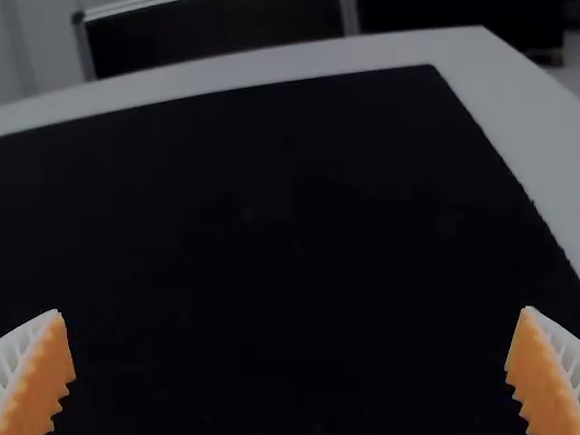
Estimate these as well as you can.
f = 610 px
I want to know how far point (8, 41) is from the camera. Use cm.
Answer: Roughly 332.4 centimetres
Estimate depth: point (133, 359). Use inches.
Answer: Roughly 15.4 inches
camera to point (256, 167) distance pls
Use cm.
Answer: Roughly 61.9 centimetres
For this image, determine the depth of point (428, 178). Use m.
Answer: Roughly 0.552 metres
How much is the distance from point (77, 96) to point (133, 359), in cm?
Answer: Roughly 72.8 centimetres
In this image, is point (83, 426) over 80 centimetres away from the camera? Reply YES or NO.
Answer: NO
